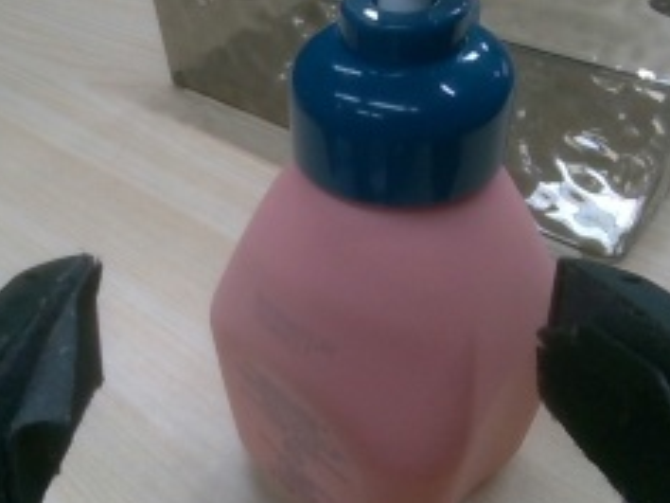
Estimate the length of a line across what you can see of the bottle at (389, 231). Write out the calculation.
Real size ≈ 5.2 cm
Opposite edges: (271, 191), (548, 286)
Apparent size = √((548 - 271)² + (286 - 191)²) = 293 px
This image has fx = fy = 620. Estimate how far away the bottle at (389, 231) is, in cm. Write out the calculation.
Depth = focal length × real size / apparent size = 620 × 5.2 / 293 = 11.0 cm
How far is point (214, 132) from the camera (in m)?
0.33
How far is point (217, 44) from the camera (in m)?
0.31
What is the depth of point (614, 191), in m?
0.21
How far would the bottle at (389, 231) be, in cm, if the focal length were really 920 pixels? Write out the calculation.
Depth = focal length × real size / apparent size = 920 × 5.2 / 293 = 16.3 cm
